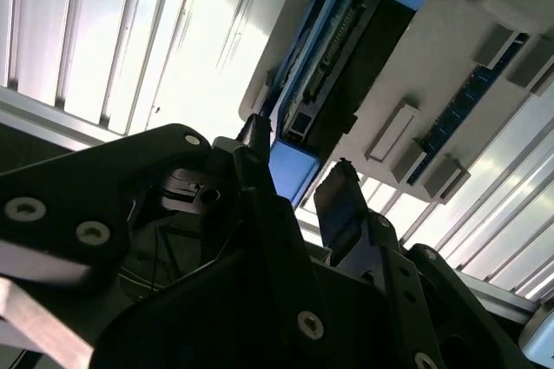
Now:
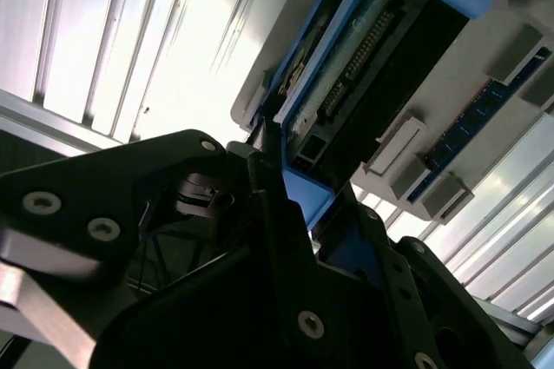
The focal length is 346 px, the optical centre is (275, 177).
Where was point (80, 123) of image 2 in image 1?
[97, 124]
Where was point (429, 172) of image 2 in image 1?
[425, 155]
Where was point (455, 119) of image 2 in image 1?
[447, 104]
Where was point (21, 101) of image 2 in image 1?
[43, 105]
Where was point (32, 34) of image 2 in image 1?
[52, 45]
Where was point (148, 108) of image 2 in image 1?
[158, 108]
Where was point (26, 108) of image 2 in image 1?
[48, 112]
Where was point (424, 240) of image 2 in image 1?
[424, 222]
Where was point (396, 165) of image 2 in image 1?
[393, 150]
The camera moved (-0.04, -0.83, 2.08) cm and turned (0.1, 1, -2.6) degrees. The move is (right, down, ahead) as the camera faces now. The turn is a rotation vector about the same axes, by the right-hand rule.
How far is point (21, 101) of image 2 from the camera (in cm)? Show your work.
Match in image 1: (43, 105)
Lens distortion: small
Corrected for the turn = (43, 105) rotated by (-0.1, -1, 2.6) degrees = (38, 94)
Shift in x = 38 − 21 = 17 px
Pixels from centre = 38 − 275 = -237 px
Depth = (focal length × move right − pixels from centre × move ahead) / shift = (346 × (-0.04) − (-237) × 2.08) / 17 = (-13.84 − (-492.96)) / 17 = 479.12 / 17 = 28.2 cm
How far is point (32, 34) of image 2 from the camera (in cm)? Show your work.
Match in image 1: (52, 45)
Lens distortion: small
Corrected for the turn = (52, 45) rotated by (-0.1, -1, 2.6) degrees = (50, 34)
Shift in x = 50 − 32 = 18 px
Pixels from centre = 50 − 275 = -225 px
Depth = (focal length × move right − pixels from centre × move ahead) / shift = (346 × (-0.04) − (-225) × 2.08) / 18 = (-13.84 − (-468)) / 18 = 454.16 / 18 = 25.2 cm
